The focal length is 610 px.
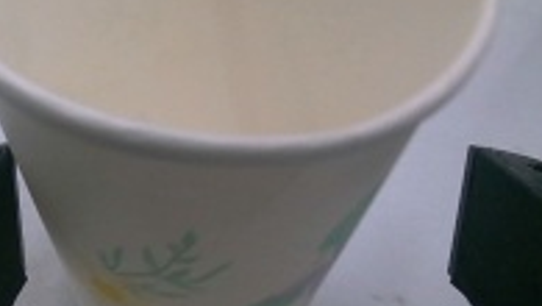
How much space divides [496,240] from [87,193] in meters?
0.062

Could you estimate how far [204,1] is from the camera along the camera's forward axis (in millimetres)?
110

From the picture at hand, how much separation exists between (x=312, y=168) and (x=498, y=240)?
1.74 inches

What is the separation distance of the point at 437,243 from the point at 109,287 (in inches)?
3.44

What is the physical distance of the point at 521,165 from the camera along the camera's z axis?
96 mm

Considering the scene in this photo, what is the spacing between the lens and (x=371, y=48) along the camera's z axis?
0.098 metres

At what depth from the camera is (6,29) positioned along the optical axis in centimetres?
8.7

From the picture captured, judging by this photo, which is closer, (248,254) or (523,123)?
(248,254)

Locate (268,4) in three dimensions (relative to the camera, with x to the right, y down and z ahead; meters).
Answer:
(-0.001, -0.026, 0.109)

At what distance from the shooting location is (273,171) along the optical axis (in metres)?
0.063

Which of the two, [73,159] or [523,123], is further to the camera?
[523,123]

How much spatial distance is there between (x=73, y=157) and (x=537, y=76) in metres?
0.165

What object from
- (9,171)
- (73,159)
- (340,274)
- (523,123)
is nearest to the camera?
(73,159)

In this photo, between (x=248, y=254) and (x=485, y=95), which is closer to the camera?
(x=248, y=254)

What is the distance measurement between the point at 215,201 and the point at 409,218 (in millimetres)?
97

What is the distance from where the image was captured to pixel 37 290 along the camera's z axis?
130 mm

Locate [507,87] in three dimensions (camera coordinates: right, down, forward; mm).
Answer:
(68, -19, 190)

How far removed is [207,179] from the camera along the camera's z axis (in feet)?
0.204

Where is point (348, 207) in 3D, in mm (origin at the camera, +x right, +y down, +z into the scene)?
(10, 7, 79)

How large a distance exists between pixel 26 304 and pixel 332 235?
80 millimetres

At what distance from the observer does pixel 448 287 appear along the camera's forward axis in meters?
0.142

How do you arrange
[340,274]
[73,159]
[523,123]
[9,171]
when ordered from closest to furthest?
[73,159]
[9,171]
[340,274]
[523,123]

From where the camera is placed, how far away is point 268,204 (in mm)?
67
